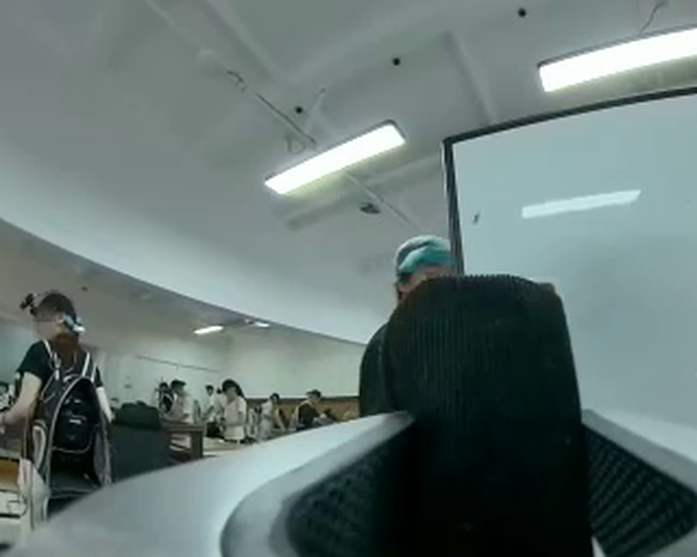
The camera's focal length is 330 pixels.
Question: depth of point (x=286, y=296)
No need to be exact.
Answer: 192 inches

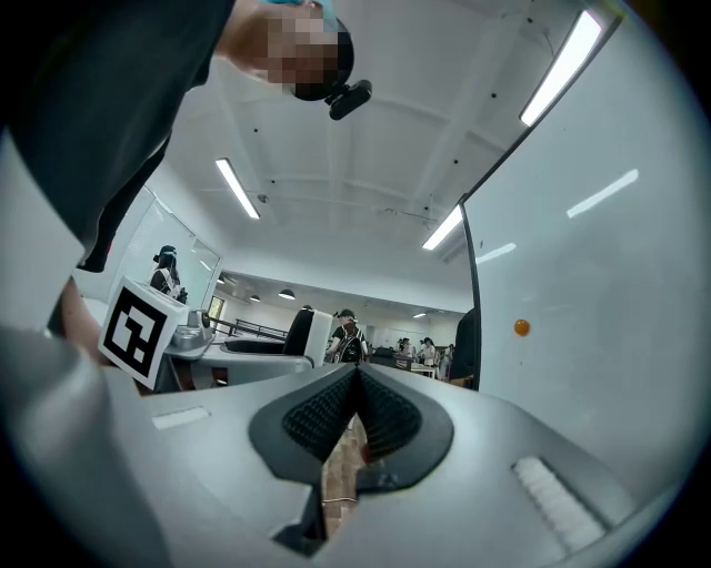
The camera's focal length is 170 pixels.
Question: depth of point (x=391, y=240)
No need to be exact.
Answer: 159 inches

